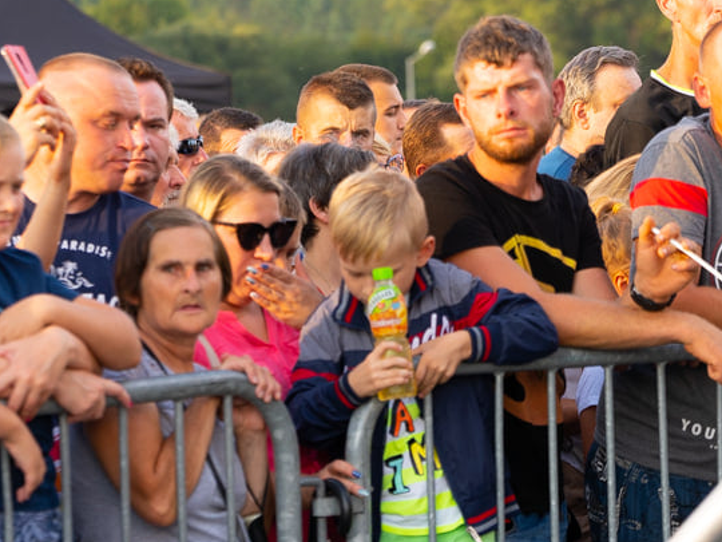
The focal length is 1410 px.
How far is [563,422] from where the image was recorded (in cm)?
450

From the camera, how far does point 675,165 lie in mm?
4015

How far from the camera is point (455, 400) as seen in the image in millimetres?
3725

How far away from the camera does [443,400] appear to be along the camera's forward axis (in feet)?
12.2

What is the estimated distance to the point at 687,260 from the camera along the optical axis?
3.72 meters

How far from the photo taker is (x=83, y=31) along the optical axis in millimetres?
16559

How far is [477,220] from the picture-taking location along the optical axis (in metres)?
3.98

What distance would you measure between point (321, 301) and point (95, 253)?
0.65 metres

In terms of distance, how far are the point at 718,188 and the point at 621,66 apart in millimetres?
3165

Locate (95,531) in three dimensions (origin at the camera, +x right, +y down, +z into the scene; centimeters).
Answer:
(-63, 62, 340)

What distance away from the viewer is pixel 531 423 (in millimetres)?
3948

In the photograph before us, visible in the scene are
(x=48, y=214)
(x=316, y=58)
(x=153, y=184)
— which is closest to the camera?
(x=48, y=214)

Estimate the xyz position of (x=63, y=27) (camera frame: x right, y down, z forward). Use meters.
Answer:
(-3.44, -2.82, 16.54)

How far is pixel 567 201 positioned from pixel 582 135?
277cm

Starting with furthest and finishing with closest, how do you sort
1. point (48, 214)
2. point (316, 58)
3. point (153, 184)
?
1. point (316, 58)
2. point (153, 184)
3. point (48, 214)

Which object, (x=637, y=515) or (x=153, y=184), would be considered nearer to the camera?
(x=637, y=515)

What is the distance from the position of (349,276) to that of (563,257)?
729 millimetres

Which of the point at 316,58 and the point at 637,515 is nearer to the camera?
the point at 637,515

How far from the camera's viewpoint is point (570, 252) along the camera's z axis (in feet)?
13.5

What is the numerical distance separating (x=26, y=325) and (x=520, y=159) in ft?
5.14

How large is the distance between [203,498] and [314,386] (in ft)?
1.32

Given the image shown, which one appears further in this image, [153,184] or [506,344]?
[153,184]

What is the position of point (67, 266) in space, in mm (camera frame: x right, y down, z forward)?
(-815, -11, 3965)
